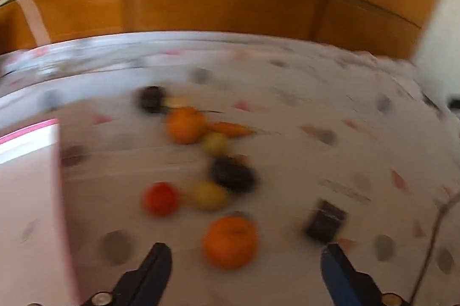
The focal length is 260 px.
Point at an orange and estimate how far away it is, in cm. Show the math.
Position in the image: (229, 242)
Endpoints: (219, 218), (241, 267)
Size in pixels = sqrt((241 - 219)^2 + (267 - 218)^2) = 54 px
Actual size ≈ 4.1 cm
Depth = focal length * actual size / size in pixels = 260 * 4.1 / 54 = 19.7 cm
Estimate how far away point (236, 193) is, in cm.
25.1
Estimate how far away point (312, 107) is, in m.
0.392
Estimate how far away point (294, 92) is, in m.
0.411
